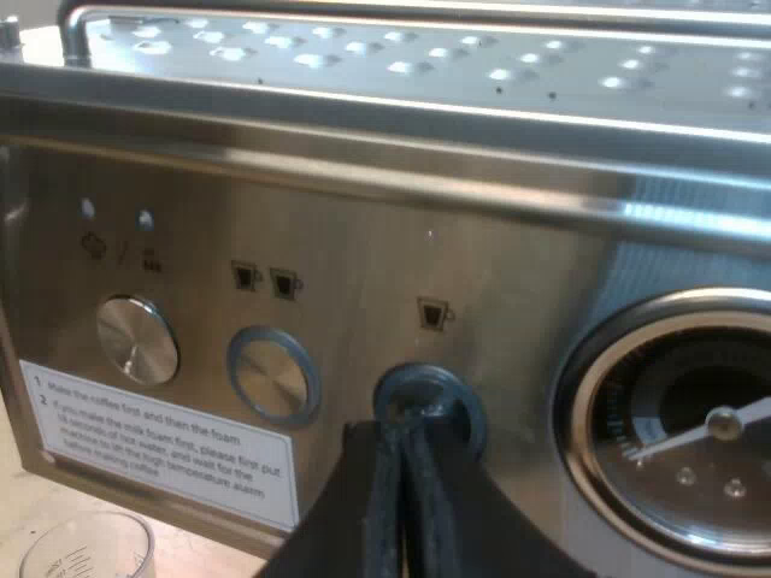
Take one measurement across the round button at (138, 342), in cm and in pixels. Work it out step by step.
Actual span ≈ 1.9 cm
Edge pixels: (116, 298), (159, 383)
Apparent span = √((159 − 116)² + (383 − 298)²) = 95 px
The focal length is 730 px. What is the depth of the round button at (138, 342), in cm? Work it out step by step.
Distance from the camera = focal length × actual span ÷ apparent span = 730 × 1.9 ÷ 95 = 14.6 cm
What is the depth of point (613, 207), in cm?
9.9
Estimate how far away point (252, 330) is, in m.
0.131
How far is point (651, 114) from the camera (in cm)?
9.9
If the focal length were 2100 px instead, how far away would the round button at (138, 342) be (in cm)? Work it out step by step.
Distance from the camera = focal length × actual span ÷ apparent span = 2100 × 1.9 ÷ 95 = 42.0 cm
